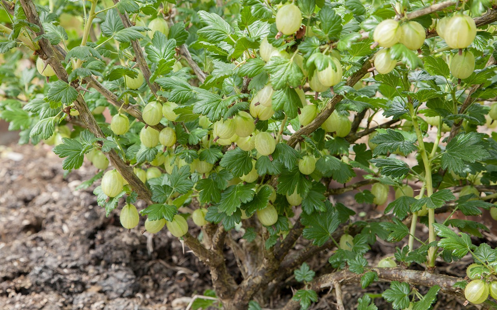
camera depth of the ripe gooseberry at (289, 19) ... 44.4 centimetres
